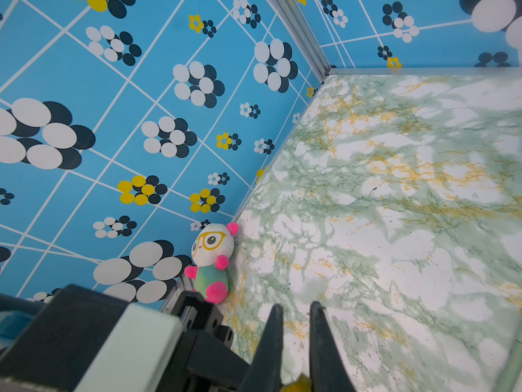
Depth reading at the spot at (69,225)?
55.4cm
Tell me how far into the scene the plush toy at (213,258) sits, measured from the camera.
55.6cm
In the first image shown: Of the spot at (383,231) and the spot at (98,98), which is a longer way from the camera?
the spot at (98,98)
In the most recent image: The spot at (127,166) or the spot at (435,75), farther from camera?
the spot at (127,166)
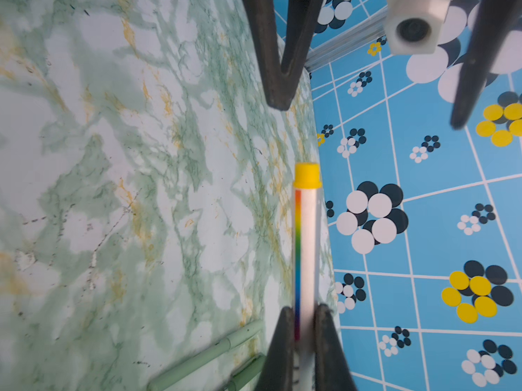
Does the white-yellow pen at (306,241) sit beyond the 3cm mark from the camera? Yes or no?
yes
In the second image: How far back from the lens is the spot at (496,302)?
37.6cm
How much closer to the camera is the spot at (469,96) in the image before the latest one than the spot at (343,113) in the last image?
30.1cm
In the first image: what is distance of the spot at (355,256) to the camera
36.6cm
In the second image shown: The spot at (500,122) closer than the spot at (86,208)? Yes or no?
no
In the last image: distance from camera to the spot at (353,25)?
59.5cm
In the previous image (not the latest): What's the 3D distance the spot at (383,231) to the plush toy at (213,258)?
38.9cm
